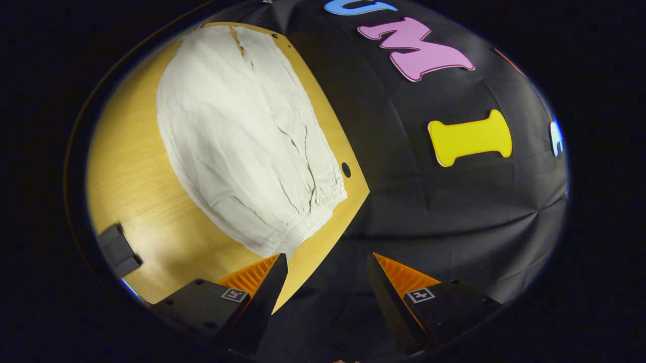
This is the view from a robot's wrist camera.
what is distance of point (251, 284) to the camera
Tell me briefly. The distance from the camera to point (251, 284) is 8.2 cm.
Given point (334, 154) and point (253, 293), return the one closer to the camera. Use a full sentence. From the camera's viewpoint, the closer of point (334, 154) and point (253, 293) is point (253, 293).
Note to self: check how much farther point (379, 210) is from the camera than point (388, 142). Use a full sentence. In this image, point (379, 210) is behind point (388, 142) by roughly 15.0 cm.
i need the depth for point (268, 209)
Use a full sentence. From the look of it, point (268, 209) is 21.9 cm from the camera.
What is the direct line distance between point (321, 159) and point (334, 154)? Use a full sentence. The segment joining point (321, 159) and point (334, 154) has a length of 8.9 cm.
For this image, determine the depth of point (321, 159). Use a full sentence. The estimated depth of point (321, 159) from the camera is 38.8 cm.
